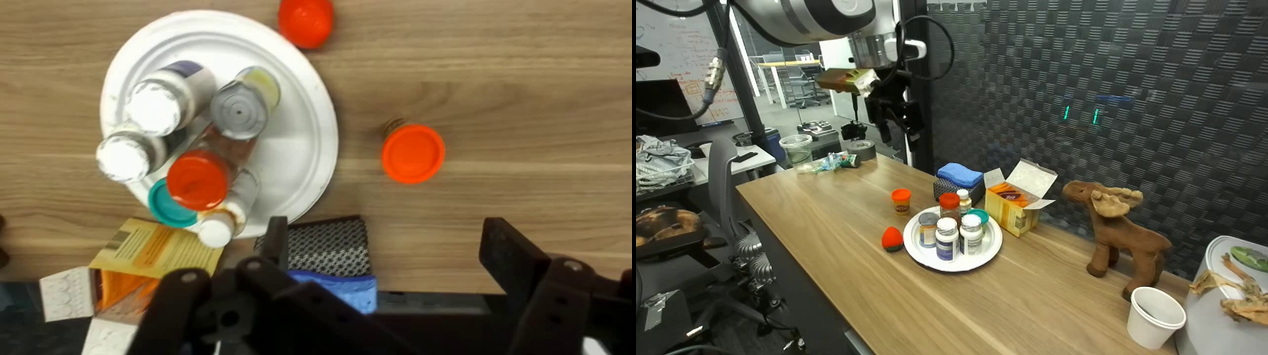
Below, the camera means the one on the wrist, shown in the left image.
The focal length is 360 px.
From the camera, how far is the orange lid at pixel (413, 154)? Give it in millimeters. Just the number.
302
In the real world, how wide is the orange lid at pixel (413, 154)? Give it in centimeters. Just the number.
5.4
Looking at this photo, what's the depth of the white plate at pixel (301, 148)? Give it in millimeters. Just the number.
355
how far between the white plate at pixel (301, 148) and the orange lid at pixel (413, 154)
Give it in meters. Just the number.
0.110
